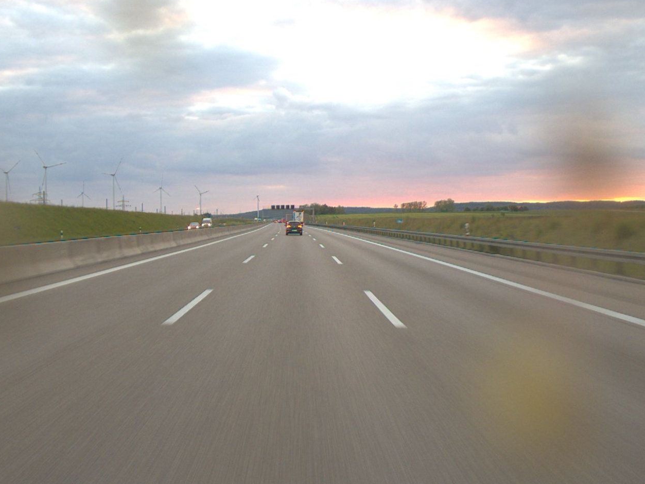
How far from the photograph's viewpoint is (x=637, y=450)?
5663 mm

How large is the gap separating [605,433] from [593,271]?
65.3 ft

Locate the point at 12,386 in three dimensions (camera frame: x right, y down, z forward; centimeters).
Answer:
(-284, 126, 761)

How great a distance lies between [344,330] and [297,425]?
17.8 feet

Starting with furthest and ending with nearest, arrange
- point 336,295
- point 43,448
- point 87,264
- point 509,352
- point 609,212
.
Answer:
point 609,212, point 87,264, point 336,295, point 509,352, point 43,448

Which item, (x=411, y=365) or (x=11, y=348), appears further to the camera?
(x=11, y=348)

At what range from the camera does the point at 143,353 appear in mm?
9421

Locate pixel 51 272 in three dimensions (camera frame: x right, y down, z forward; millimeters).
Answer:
(-7333, 793, 22463)

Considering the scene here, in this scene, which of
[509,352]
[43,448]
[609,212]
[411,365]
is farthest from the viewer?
[609,212]

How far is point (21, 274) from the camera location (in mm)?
20043

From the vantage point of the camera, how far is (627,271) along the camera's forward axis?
920 inches

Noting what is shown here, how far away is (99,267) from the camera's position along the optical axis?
25.2m

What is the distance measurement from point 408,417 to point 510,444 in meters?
0.95

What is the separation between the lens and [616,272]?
23.7 m

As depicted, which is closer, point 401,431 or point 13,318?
point 401,431

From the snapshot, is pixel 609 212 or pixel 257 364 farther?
pixel 609 212

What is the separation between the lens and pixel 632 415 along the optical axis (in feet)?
21.9

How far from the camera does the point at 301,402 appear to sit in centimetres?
703

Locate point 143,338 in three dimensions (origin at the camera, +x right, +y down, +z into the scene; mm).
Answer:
(-2311, 1184, 10734)

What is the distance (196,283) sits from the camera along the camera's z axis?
19.5 metres

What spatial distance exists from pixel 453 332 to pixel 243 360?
11.4 feet

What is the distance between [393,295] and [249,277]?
227 inches

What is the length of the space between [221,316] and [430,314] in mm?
3417
